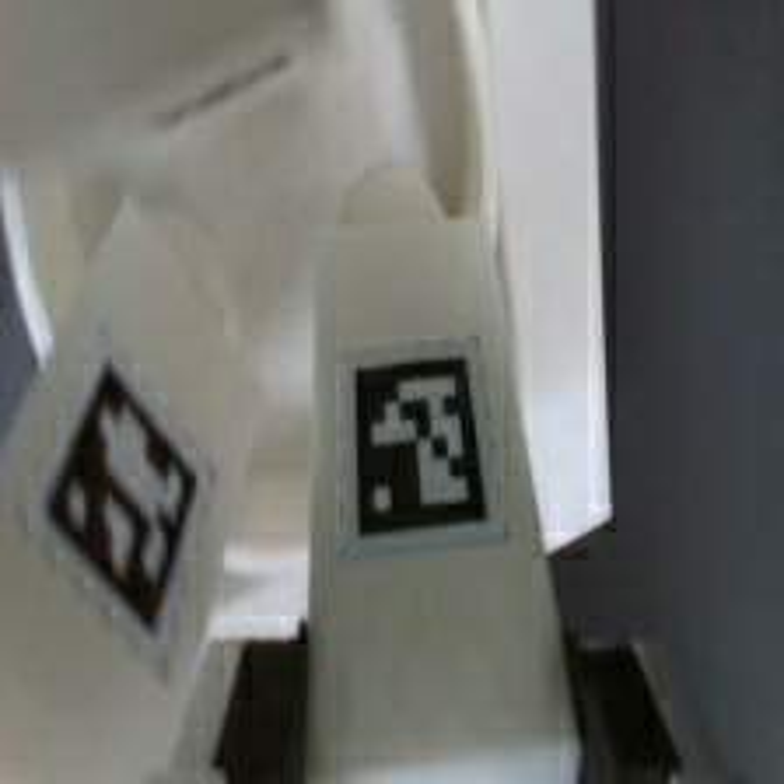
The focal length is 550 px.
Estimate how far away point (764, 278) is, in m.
0.167
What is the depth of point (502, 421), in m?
0.084
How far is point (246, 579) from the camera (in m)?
0.153
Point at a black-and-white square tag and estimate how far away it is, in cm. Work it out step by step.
Location: (117, 495)
Edge pixels: (39, 474), (201, 517)
Apparent span = sqrt((201 - 39)^2 + (517 - 474)^2) = 168 px
True span: about 2.9 cm
Distance = focal length * true span / apparent span = 550 * 2.9 / 168 = 9.5 cm
